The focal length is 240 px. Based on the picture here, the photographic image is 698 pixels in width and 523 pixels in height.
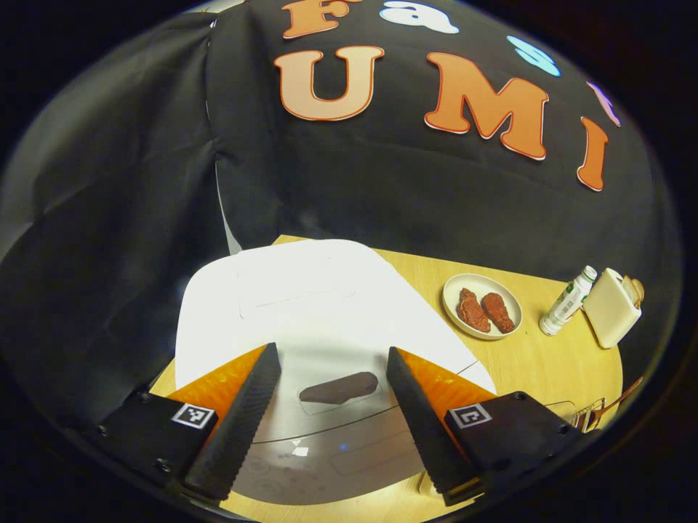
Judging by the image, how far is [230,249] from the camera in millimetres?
852

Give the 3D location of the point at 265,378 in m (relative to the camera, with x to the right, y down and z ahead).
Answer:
(-0.050, 0.081, 0.118)

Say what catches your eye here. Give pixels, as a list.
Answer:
- small bottle (567,301)
- white rice cooker (309,305)
- dark button (338,388)

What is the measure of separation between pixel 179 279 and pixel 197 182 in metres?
0.371

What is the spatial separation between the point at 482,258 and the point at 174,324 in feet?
3.478

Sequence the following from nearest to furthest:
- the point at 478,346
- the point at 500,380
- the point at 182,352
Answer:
1. the point at 182,352
2. the point at 500,380
3. the point at 478,346

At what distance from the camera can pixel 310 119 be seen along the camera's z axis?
522 mm

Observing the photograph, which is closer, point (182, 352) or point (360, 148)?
point (182, 352)

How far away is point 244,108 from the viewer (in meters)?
0.517

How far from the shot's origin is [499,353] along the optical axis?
0.349 m

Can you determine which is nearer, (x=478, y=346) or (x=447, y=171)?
(x=478, y=346)

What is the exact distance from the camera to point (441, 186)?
0.571 m

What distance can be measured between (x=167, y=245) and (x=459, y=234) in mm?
892

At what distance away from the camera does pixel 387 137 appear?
51.9cm

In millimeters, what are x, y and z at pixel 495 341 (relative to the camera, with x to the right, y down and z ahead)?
(300, 179, 377)

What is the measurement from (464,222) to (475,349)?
41.8cm

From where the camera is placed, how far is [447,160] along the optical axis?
20.44 inches

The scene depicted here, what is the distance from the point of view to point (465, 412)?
0.067 meters
